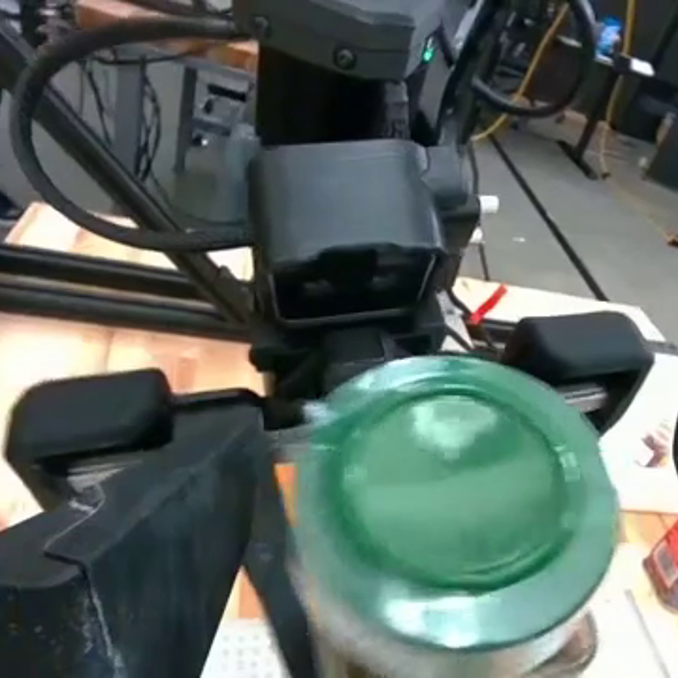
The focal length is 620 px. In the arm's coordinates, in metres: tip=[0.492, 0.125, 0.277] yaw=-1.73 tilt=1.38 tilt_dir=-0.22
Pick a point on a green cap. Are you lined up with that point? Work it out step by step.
Green cap: pixel (458, 479)
Going straight down, the gripper lands at: (486, 438)
Offset right in the picture ≈ -0.008 m
Offset up in the picture ≈ -0.019 m
Picture right, in the arm's axes = (cos(yaw), sin(yaw)) = (cos(-1.73), sin(-1.73)) = (-0.159, -0.987)
Picture up, in the arm's axes = (-sin(yaw), cos(yaw)) = (0.987, -0.159)
Move = offset right × picture right + offset up × picture up = -0.008 × (-0.159, -0.987) + (-0.019) × (0.987, -0.159) = (-0.017, 0.011) m
Target = tip + move = (0.492, 0.125) + (-0.017, 0.011) = (0.475, 0.136) m
Distance to move = √((-0.017)² + 0.011²) = 0.02025 m
Lined up (within 0.02 m)? 0.02025 ≥ 0.02, so no
